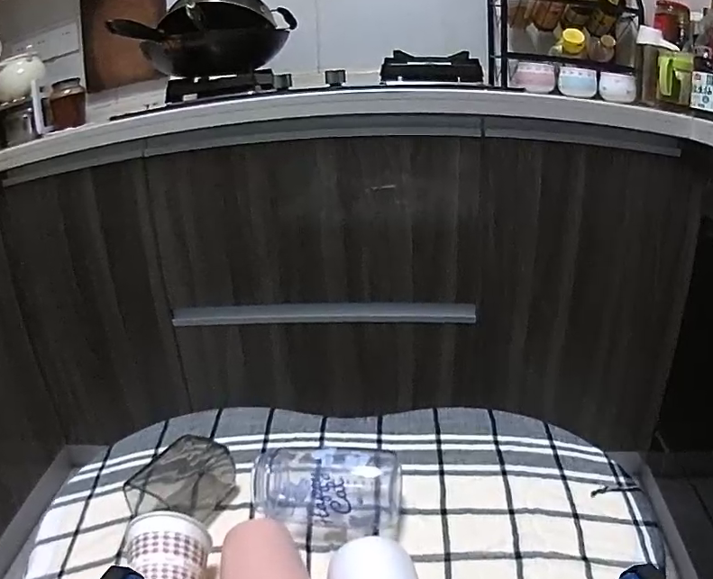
### Can you tell how far the wok at column 215, row 32 is from the camera?
101.4 cm or so.

### How far back from the lens is the spice rack at column 562, row 28?
About 118.7 cm from the camera.

### Estimate the camera's range to the spot at column 87, row 57.
That's 139.1 cm.

### From the camera, how far is the spot at column 141, row 366?
It's 111.3 cm away.

